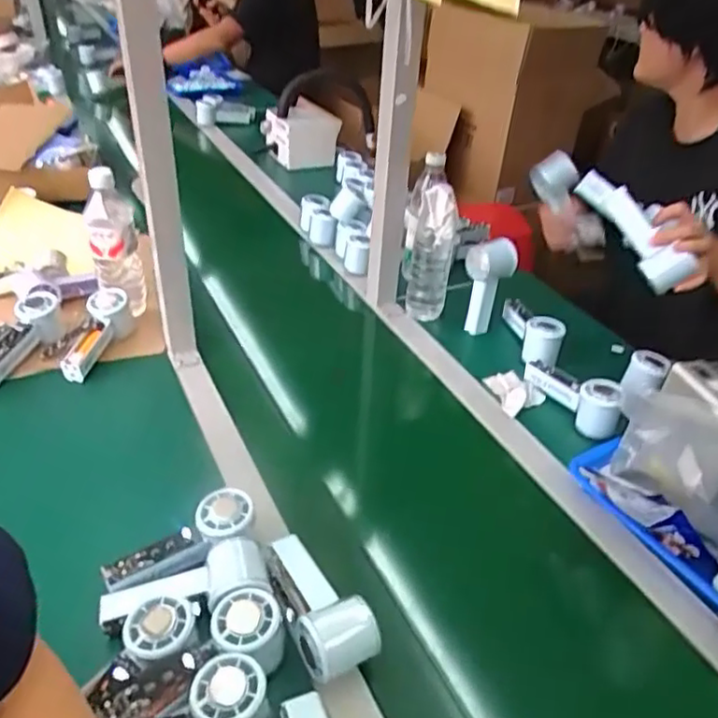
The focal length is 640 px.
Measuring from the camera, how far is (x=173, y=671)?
1.665ft

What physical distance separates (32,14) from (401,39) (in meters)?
1.901

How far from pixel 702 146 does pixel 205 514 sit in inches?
39.77

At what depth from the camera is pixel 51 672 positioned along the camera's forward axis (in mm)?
316

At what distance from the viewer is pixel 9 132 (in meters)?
1.467

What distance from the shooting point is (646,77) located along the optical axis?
119.6 centimetres

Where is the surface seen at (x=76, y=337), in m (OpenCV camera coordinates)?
(-0.385, -0.030, 0.873)

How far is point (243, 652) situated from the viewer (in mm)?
522

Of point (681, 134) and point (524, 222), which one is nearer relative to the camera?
point (681, 134)

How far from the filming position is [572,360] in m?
1.023

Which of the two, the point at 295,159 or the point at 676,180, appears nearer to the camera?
the point at 676,180

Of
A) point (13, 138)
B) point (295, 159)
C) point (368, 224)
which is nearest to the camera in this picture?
point (368, 224)

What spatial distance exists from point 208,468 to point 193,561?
13.6cm

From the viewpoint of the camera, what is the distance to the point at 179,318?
885 millimetres

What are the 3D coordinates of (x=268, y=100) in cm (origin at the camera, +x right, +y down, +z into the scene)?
(-27.0, -77.4, 191.9)

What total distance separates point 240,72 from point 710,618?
1964 millimetres

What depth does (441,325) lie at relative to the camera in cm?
102.9

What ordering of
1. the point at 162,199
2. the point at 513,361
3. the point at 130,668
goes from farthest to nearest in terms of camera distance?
the point at 513,361, the point at 162,199, the point at 130,668

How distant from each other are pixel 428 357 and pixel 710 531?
0.433 meters

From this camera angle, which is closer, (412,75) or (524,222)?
(412,75)

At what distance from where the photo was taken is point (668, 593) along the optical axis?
646 millimetres

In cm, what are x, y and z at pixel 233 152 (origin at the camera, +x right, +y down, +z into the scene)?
(-30.3, -49.7, 154.6)

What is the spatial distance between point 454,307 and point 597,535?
1.559ft
